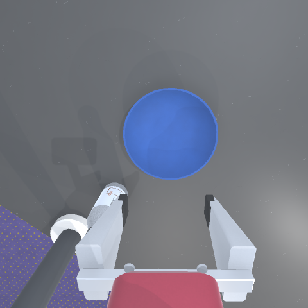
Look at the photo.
> Report the point-to-point distance between the bowl seen at (170, 133) and the spot at pixel (106, 109).
122 mm
> Compute the norm of the vector from the spot at pixel (174, 109) to the spot at pixel (31, 190).
337 mm
> Estimate how far from the lens the bowl seen at (170, 133) is.
383 mm
> I want to know how far the spot at pixel (106, 109) is from the camera.
380 mm
> For the spot at pixel (200, 92) and the spot at pixel (31, 190), whose distance to the camera is larger?
the spot at pixel (31, 190)
> Where along the depth axis is the spot at pixel (174, 109), counting from the camera?
367 mm
> What is the Euclidean distance between the spot at pixel (123, 251) and the spot at pixel (50, 186)?
220 mm
